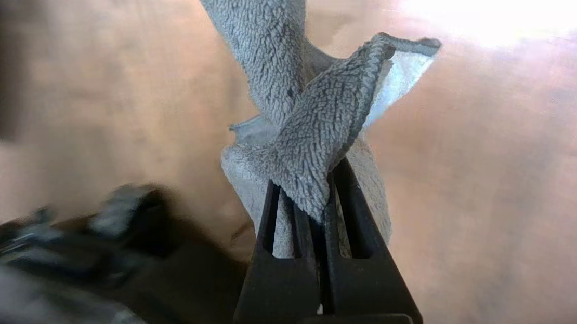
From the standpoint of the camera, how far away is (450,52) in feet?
1.285

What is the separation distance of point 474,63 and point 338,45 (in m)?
0.158

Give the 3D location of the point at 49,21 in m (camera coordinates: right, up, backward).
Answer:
(-0.344, 0.202, -0.480)

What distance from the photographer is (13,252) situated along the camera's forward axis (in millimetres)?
407

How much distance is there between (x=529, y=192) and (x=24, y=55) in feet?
2.457

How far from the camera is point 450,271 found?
518 mm

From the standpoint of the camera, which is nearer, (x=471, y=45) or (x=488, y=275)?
(x=471, y=45)

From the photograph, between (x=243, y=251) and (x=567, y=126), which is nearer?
(x=567, y=126)

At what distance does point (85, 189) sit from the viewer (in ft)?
2.054

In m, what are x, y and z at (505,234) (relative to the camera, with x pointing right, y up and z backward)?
(0.303, -0.102, -0.476)

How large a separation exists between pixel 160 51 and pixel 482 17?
40.5 cm

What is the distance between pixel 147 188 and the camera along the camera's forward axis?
0.589 metres

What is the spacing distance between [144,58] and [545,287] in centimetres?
68.1

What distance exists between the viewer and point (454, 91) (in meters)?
0.409

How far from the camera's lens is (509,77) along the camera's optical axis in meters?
0.391

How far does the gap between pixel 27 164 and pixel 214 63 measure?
0.438 m

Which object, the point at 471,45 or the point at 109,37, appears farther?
the point at 109,37

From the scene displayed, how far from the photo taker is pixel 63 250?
1.375ft

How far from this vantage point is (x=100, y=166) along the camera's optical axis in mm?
594

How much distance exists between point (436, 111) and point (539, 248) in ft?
0.839

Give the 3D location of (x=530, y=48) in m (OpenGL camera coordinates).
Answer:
(0.264, 0.124, -0.374)
